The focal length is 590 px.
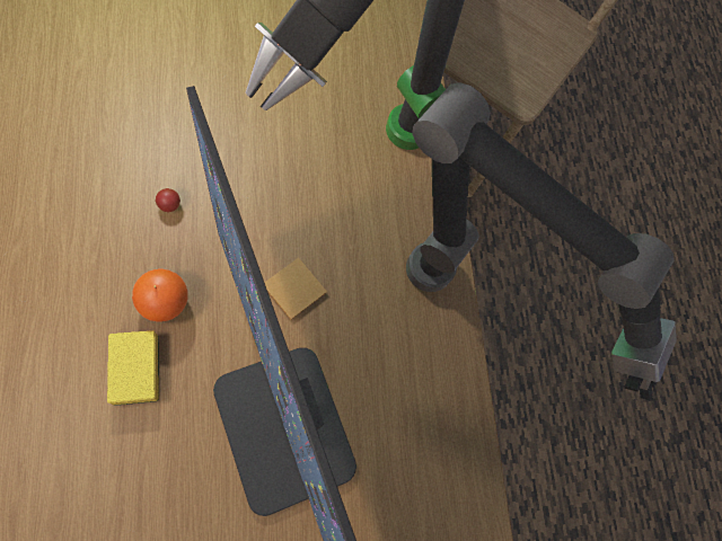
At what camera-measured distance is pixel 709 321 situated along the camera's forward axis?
1.921 m

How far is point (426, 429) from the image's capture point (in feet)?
3.094

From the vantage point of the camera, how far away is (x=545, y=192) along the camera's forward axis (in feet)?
2.242

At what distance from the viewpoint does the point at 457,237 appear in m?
0.858

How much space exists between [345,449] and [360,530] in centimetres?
11.9

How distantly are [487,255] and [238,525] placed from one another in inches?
49.32

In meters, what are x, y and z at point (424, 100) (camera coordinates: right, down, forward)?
(0.105, -0.279, 0.967)

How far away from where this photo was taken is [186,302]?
0.920 m

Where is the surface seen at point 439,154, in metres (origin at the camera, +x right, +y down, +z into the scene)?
(0.092, -0.136, 0.692)

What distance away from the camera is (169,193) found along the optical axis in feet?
3.178

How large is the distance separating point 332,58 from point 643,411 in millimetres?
1402

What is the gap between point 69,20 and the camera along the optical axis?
1.091 meters

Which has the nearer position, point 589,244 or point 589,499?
point 589,244

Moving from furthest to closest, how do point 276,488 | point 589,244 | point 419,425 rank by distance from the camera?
point 419,425
point 276,488
point 589,244

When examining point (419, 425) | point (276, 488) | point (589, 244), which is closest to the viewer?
point (589, 244)

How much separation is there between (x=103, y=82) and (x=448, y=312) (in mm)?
742

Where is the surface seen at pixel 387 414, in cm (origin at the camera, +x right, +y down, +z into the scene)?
(4.3, 23.1, 94.2)

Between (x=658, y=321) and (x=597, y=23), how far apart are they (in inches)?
45.82

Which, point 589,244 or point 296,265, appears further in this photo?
point 296,265

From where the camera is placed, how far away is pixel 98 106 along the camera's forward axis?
3.423 ft

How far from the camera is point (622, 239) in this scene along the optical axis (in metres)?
0.700

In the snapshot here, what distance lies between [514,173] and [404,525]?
55.5 centimetres
